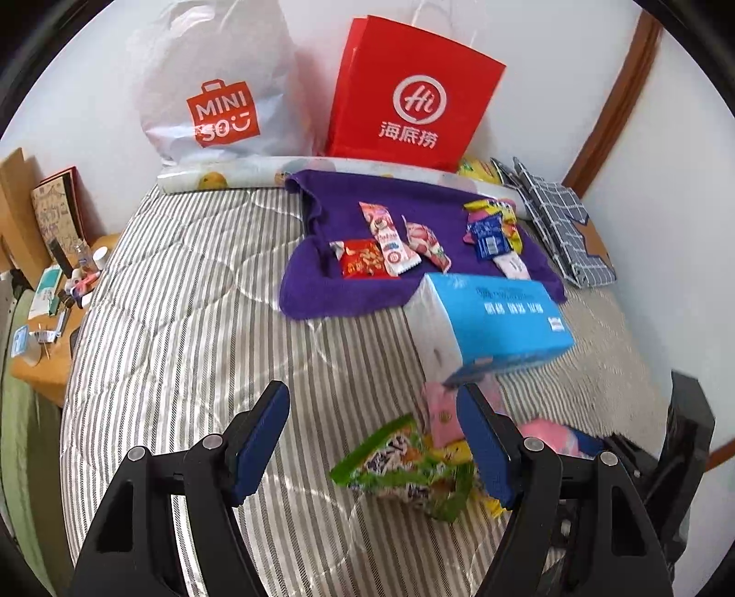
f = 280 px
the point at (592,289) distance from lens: 43.4 cm.
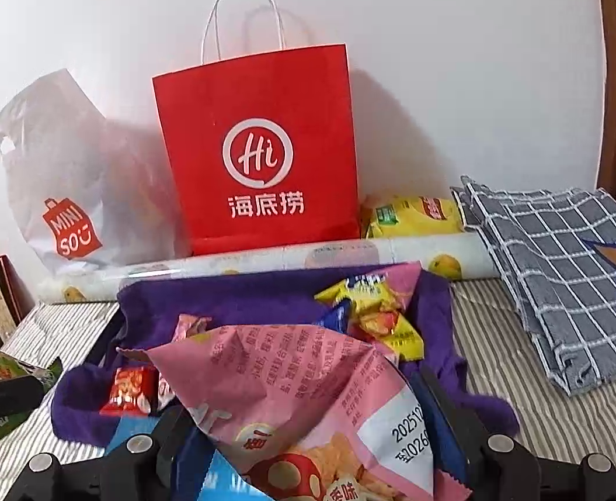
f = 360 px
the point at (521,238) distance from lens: 33.5 cm.
